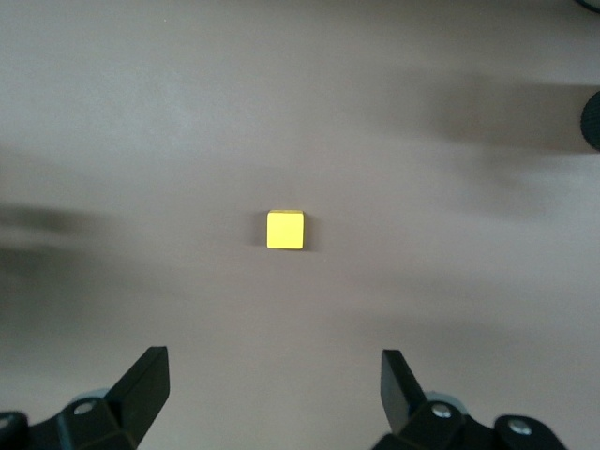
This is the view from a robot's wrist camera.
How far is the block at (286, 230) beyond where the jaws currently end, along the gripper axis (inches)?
The along-axis distance from the fingertips to the block at (286, 230) works out to 13.3 in.
